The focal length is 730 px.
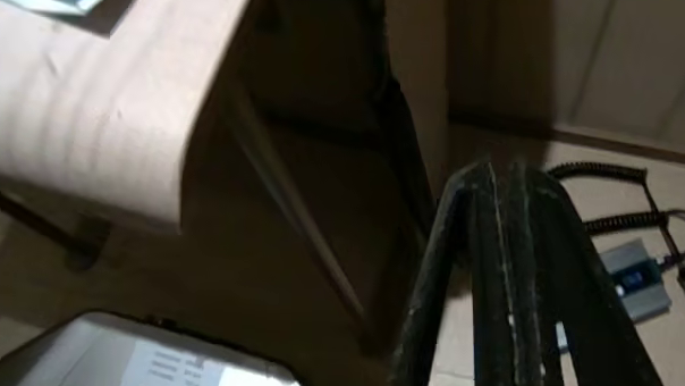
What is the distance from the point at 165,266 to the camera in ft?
3.79

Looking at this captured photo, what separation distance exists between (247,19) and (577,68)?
2.260 feet

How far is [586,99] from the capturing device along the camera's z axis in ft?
3.20

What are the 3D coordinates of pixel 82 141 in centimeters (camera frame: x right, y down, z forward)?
(-10.1, -2.0, 30.1)

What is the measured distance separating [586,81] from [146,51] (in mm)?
743

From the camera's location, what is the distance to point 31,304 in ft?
3.84

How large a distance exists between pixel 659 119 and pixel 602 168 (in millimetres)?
141

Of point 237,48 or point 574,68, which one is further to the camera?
point 574,68

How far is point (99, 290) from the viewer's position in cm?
115.9

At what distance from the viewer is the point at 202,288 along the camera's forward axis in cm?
113.4

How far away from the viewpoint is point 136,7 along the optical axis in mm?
323

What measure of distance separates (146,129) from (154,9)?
2.23 inches

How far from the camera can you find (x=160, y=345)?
35.21 inches

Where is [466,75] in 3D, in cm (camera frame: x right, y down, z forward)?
(17.4, -16.5, 101.6)

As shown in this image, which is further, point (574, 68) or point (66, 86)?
point (574, 68)

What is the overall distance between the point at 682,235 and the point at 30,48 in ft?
3.01

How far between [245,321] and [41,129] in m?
0.83

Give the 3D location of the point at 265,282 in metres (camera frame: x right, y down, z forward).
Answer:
(-0.114, 0.135, 1.122)

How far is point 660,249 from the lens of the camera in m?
1.02

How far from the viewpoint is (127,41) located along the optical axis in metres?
0.32
